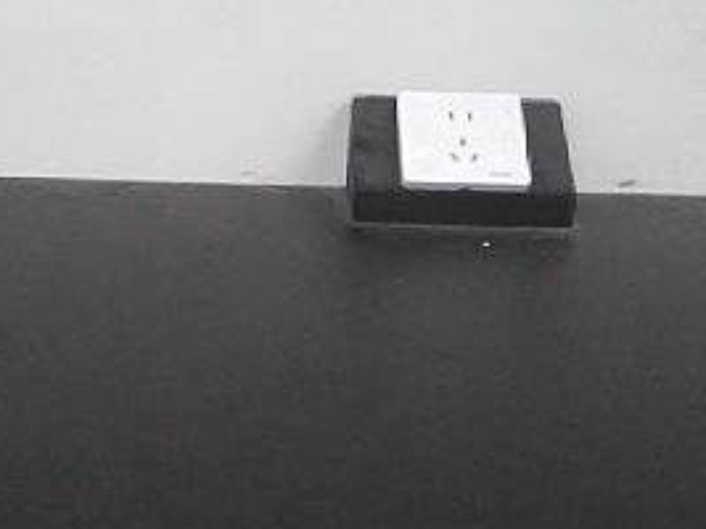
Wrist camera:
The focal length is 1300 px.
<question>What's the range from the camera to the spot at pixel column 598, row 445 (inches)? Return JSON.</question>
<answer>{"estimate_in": 22.3}</answer>
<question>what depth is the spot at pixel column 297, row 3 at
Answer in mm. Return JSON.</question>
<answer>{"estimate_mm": 880}</answer>
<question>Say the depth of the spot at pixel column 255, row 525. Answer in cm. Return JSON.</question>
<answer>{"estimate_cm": 48.4}</answer>
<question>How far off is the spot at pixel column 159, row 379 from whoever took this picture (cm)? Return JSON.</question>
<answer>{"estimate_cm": 60.1}</answer>
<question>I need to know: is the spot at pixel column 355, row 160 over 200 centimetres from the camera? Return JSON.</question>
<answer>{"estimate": false}</answer>
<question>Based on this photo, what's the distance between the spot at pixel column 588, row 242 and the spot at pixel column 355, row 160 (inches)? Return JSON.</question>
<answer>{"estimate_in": 6.2}</answer>
